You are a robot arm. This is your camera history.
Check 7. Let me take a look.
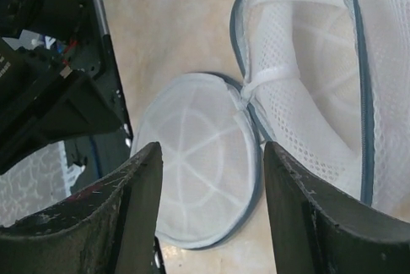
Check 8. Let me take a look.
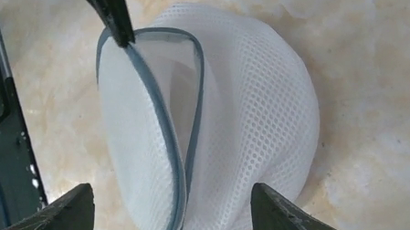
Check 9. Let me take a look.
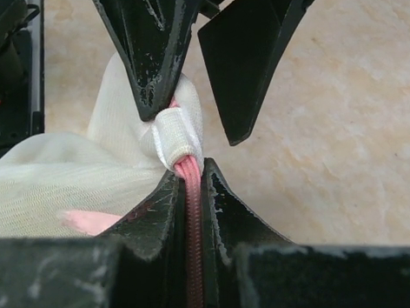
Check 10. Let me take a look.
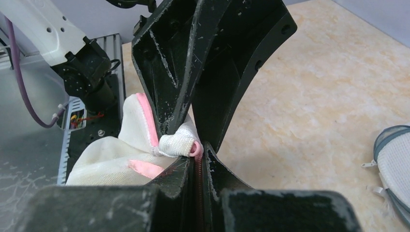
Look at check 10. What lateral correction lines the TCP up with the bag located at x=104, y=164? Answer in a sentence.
Lining my fingers up with the bag located at x=104, y=164 takes a sideways move of 6.7 centimetres left.
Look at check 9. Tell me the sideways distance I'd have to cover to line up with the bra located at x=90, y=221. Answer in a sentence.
Laterally, the bra located at x=90, y=221 lies away from the gripper tips by 4.1 centimetres left.
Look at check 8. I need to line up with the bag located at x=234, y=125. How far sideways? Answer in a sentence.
Measured sideways from the fingers, the position of the bag located at x=234, y=125 is 3.8 centimetres right.
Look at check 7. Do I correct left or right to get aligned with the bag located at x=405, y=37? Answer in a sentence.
Relative to my fingers, the bag located at x=405, y=37 is on my right.
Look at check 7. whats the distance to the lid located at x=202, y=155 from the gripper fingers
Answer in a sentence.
The distance from the fingertips to the lid located at x=202, y=155 is 17.9 centimetres.
